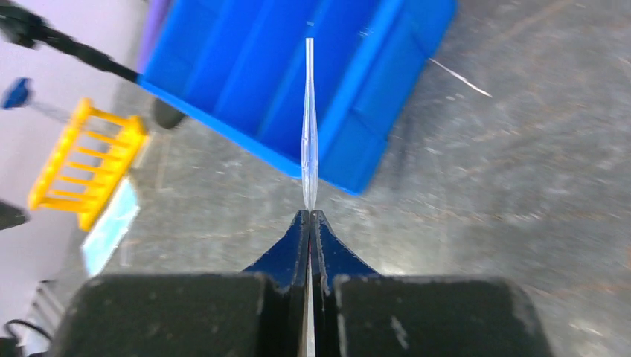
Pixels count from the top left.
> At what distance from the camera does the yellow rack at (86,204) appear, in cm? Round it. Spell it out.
sixty centimetres
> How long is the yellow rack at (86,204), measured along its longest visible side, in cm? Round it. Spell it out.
twenty centimetres
